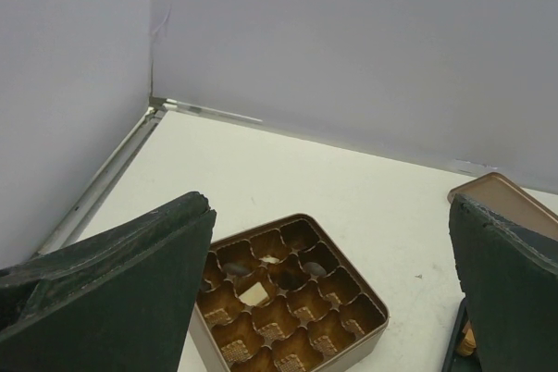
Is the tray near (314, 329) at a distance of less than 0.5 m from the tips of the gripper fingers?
Yep.

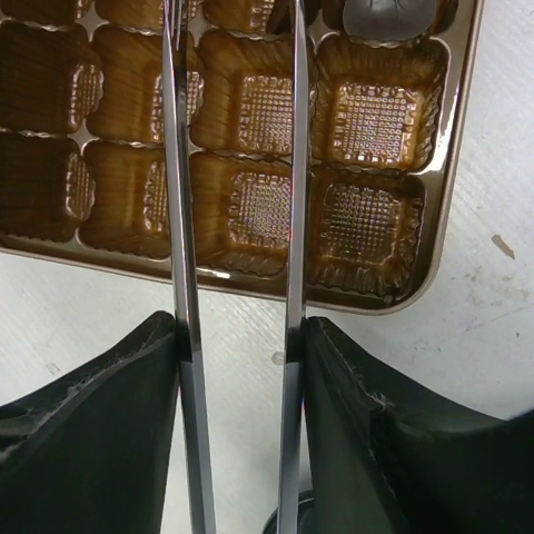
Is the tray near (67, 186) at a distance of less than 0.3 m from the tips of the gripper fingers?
Yep.

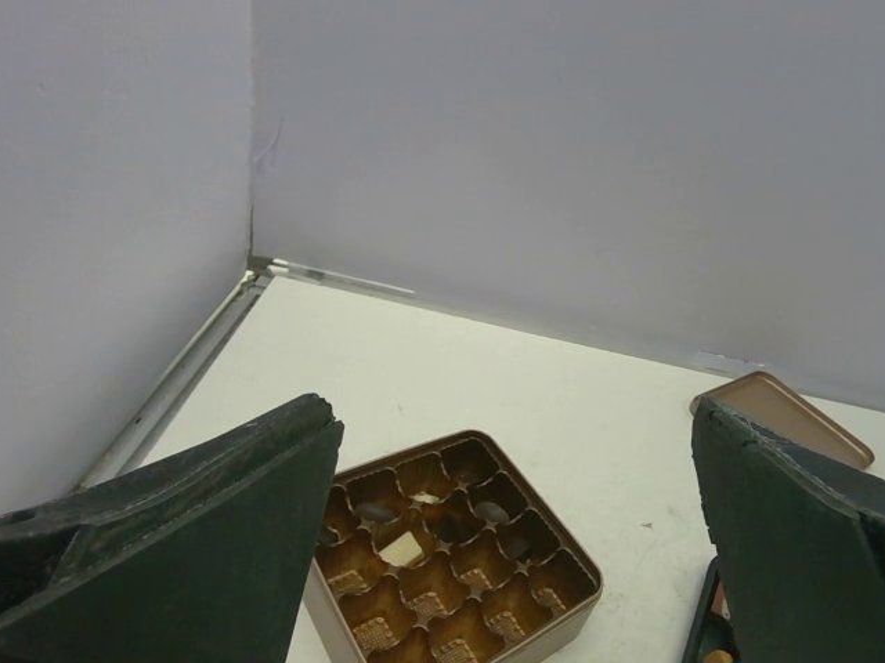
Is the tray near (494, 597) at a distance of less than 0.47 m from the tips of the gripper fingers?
Yep.

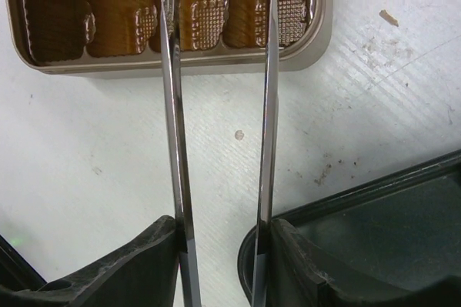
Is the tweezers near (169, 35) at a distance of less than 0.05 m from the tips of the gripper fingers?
Nope.

